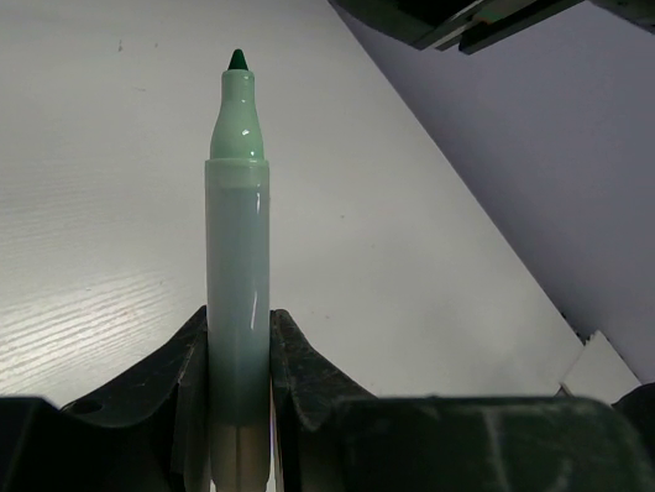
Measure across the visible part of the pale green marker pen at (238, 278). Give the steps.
Real span ≈ 1.3 cm
Endpoints: (208, 278), (268, 278)
Span in the image = 268 − 208 = 60 px
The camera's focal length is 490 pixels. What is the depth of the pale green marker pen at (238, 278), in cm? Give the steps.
Distance = focal length × real span / span in the image = 490 × 1.3 / 60 = 10.6 cm
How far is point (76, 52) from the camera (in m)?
0.409
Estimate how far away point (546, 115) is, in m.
0.669
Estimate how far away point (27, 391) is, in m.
0.258
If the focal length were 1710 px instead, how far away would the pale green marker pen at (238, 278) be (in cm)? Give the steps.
Distance = focal length × real span / span in the image = 1710 × 1.3 / 60 = 37.0 cm
